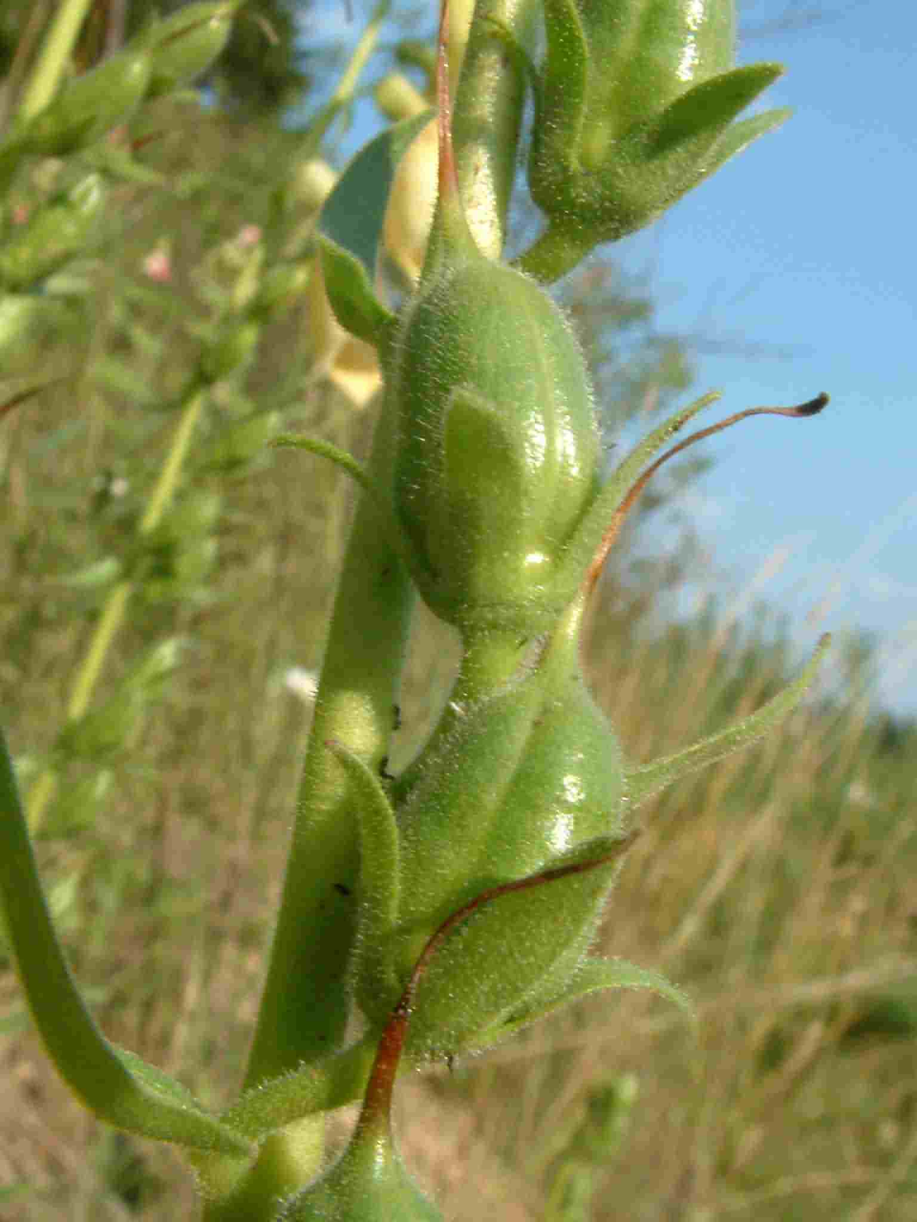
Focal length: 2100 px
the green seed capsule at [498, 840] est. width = 1.0 centimeters
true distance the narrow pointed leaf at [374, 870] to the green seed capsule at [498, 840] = 0.6 centimeters
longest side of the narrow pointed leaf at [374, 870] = 1.1 centimeters
